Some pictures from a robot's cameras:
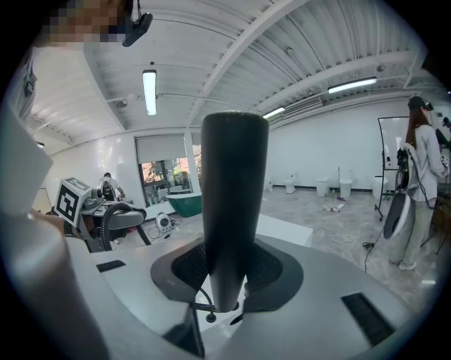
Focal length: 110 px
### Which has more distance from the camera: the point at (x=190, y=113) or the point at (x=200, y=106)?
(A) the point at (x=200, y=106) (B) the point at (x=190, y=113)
(B) the point at (x=190, y=113)

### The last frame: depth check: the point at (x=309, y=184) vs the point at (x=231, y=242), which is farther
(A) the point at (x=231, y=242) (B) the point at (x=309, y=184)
(B) the point at (x=309, y=184)

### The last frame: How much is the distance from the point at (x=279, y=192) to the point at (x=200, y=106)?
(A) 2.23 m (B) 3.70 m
(B) 3.70 m

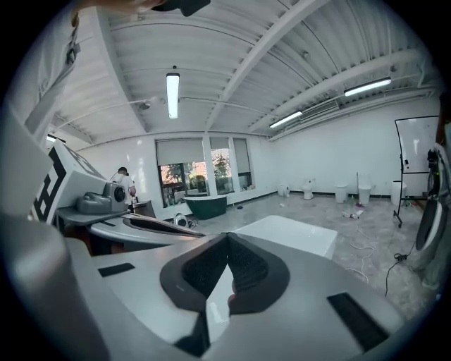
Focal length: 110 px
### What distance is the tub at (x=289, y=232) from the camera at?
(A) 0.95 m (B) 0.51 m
(A) 0.95 m

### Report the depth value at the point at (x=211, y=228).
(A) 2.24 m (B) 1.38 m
(A) 2.24 m

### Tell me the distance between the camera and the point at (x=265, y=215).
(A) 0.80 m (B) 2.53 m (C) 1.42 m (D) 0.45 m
(B) 2.53 m

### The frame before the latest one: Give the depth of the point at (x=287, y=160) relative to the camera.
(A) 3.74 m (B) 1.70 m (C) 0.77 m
(A) 3.74 m

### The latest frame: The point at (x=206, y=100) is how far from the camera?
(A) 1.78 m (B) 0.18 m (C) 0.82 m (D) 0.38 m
(A) 1.78 m

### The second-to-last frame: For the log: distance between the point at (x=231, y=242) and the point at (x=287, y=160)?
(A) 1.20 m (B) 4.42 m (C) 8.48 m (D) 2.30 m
(B) 4.42 m

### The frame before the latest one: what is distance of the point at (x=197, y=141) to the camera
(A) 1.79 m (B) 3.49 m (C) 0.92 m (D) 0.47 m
(B) 3.49 m

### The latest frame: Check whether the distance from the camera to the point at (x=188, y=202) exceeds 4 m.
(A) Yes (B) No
(B) No

